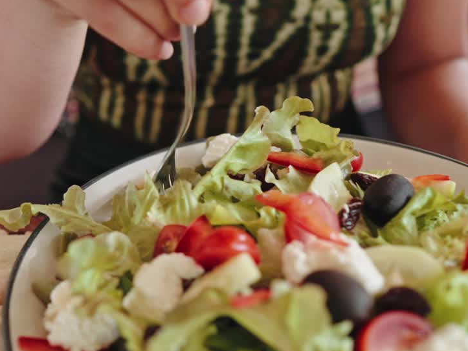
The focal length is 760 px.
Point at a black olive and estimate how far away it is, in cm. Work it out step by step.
Pixel: (343, 296)
Edge pixels: (314, 271), (367, 318)
Size in pixels = sqrt((367 - 314)^2 + (318 - 271)^2) = 71 px
True size ≈ 2.5 cm
Distance from the camera = focal length * true size / size in pixels = 760 * 2.5 / 71 = 26.8 cm
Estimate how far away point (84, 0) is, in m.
0.331
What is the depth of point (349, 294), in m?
0.272
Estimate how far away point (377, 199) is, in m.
0.348
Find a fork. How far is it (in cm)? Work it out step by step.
Pixel: (189, 107)
Edge pixels: (164, 192), (195, 28)
Size in pixels = sqrt((195 - 164)^2 + (192 - 28)^2) = 167 px
True size ≈ 7.7 cm
Distance from the camera = focal length * true size / size in pixels = 760 * 7.7 / 167 = 35.0 cm
